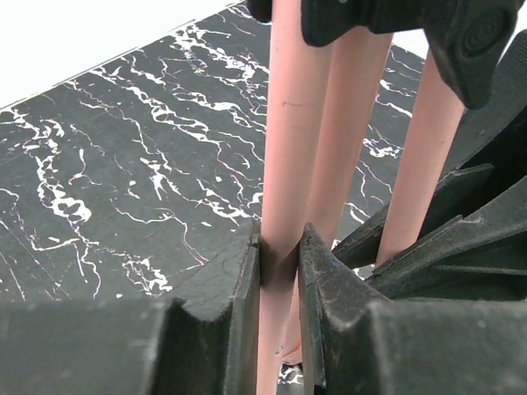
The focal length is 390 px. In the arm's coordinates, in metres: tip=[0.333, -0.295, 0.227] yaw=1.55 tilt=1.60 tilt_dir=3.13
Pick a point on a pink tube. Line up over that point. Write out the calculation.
Pink tube: pixel (298, 60)
Spot straight below the gripper: (281, 227)
Offset right in the picture ≈ -0.005 m (measured parallel to the ground, though from here the point appears right of the landing spot)
Offset up in the picture ≈ -0.005 m (measured parallel to the ground, though from here the point appears above the landing spot)
Picture right, in the arm's axes = (cos(yaw), sin(yaw)) = (cos(1.55), sin(1.55)) = (0.021, 1.000)
Picture up, in the arm's axes = (-sin(yaw), cos(yaw)) = (-1.000, 0.021)
Move = offset right · picture right + offset up · picture up = -0.005 · (0.021, 1.000) + (-0.005) · (-1.000, 0.021) = (0.005, -0.005) m
Target = tip + move = (0.333, -0.295) + (0.005, -0.005) = (0.338, -0.300) m
Length of the move = √(0.005² + (-0.005)²) = 0.007 m
Already lined up (within 0.02 m)? 0.007 < 0.02, so yes
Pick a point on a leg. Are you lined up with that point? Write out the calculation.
Leg: pixel (439, 109)
Spot straight below the gripper: (281, 227)
Offset right in the picture ≈ 0.038 m
Offset up in the picture ≈ 0.002 m
Picture right, in the arm's axes = (cos(yaw), sin(yaw)) = (cos(1.55), sin(1.55)) = (0.021, 1.000)
Picture up, in the arm's axes = (-sin(yaw), cos(yaw)) = (-1.000, 0.021)
Move = offset right · picture right + offset up · picture up = 0.038 · (0.021, 1.000) + 0.002 · (-1.000, 0.021) = (-0.001, 0.038) m
Target = tip + move = (0.333, -0.295) + (-0.001, 0.038) = (0.332, -0.257) m
Length of the move = √((-0.001)² + 0.038²) = 0.038 m
Lined up (within 0.02 m)? 0.038 ≥ 0.02, so no
